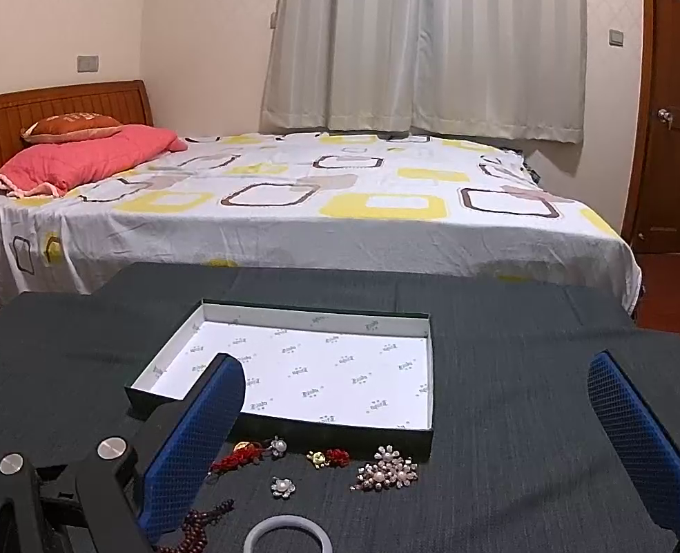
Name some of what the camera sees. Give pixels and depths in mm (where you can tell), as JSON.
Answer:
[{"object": "bangle", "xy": [288, 552]}, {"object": "pearl-and-rhinestone flower brooch", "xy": [388, 473], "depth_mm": 344}, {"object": "box", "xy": [300, 364], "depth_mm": 510}]

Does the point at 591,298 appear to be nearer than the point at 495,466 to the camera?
No

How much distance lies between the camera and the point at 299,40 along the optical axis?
1902mm

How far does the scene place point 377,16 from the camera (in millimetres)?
1775

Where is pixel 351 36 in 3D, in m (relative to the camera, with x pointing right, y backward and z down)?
(0.016, -1.825, -1.156)

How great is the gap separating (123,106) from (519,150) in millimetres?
2195

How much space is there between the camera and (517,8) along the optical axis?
161.2cm

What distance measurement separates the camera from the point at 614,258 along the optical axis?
27.52 inches

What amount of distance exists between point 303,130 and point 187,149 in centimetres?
62.0

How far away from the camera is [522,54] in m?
1.70

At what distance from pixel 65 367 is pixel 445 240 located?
66.9cm

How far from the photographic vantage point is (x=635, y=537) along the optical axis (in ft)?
0.78

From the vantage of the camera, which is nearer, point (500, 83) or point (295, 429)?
point (295, 429)

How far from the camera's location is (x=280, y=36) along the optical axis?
6.285ft

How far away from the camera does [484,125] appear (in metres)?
1.87

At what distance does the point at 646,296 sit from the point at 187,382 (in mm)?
1940

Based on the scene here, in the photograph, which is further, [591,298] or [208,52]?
[208,52]

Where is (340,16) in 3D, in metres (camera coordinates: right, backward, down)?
(-0.043, -1.785, -1.250)
